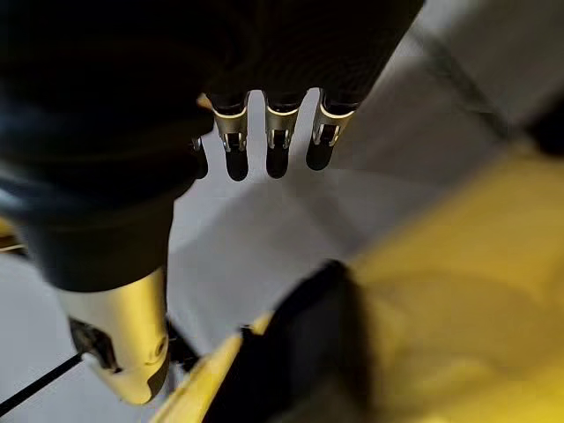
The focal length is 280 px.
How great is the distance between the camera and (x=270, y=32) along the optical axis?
0.061m

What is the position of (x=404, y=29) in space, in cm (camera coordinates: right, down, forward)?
(3.4, -4.8, 6.9)

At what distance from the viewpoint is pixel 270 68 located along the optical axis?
71 millimetres

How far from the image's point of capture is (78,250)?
6.5 centimetres

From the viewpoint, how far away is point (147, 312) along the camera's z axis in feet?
0.271

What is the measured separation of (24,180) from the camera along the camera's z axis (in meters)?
0.055

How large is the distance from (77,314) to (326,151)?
133 mm

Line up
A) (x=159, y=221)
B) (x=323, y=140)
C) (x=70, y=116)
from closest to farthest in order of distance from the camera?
(x=70, y=116) → (x=159, y=221) → (x=323, y=140)

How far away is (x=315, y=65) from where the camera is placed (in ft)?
0.239

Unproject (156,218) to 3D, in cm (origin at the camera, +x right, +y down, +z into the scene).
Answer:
(-2.8, -0.1, 6.8)

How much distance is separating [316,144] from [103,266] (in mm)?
121

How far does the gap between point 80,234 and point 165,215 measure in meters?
0.018

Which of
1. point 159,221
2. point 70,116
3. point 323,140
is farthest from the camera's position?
point 323,140

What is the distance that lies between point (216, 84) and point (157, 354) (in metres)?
0.092

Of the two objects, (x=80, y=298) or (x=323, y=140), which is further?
(x=323, y=140)

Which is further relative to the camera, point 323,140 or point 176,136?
point 323,140

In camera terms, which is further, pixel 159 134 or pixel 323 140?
pixel 323 140

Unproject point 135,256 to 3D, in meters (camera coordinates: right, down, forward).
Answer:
(-0.034, 0.008, 0.071)

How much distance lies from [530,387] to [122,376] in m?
0.230

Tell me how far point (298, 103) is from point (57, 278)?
0.339 feet

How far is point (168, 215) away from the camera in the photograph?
2.84 inches

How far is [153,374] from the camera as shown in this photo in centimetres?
10.4

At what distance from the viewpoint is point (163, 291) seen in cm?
8.7
